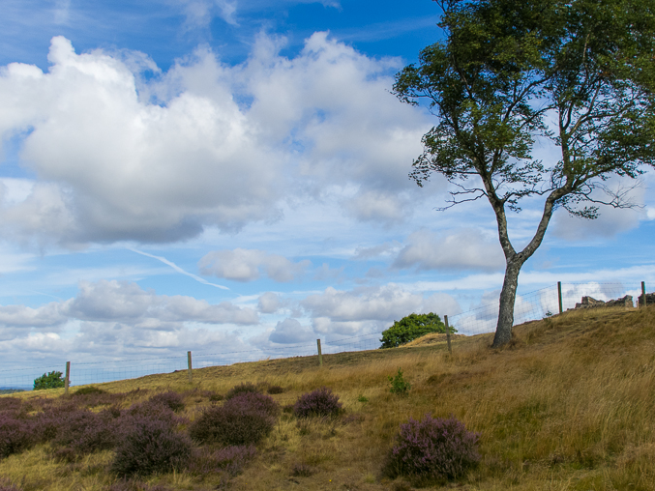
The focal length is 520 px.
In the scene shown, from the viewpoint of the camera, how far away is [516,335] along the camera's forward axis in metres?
23.1

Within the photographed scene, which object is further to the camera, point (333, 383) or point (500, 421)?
point (333, 383)

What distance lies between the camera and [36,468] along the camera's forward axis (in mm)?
10437

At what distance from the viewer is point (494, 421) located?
379 inches

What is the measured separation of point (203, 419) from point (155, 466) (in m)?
2.51

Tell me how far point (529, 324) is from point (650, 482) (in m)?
23.5

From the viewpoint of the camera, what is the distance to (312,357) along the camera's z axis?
3644cm

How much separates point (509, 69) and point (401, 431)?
19.5 meters

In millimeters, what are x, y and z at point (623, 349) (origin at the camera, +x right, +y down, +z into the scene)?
(8123, 2858, 13407)

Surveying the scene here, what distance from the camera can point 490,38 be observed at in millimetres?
21301

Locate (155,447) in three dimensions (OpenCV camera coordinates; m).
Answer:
(-3.06, 3.64, 9.65)

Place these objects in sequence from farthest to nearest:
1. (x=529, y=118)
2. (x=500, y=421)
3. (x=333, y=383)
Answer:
(x=529, y=118) → (x=333, y=383) → (x=500, y=421)

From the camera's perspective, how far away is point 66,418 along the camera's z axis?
1377 cm

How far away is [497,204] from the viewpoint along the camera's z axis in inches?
903

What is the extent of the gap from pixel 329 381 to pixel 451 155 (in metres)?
11.3

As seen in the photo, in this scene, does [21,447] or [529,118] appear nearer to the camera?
[21,447]

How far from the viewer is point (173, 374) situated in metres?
35.7

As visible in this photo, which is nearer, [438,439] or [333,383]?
[438,439]

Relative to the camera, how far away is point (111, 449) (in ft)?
37.6

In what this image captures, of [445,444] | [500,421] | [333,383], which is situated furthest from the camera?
[333,383]

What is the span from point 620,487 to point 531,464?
170 cm

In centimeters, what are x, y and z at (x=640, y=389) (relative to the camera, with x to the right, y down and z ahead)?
(568, 263, 883)

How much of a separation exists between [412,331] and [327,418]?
4084 centimetres
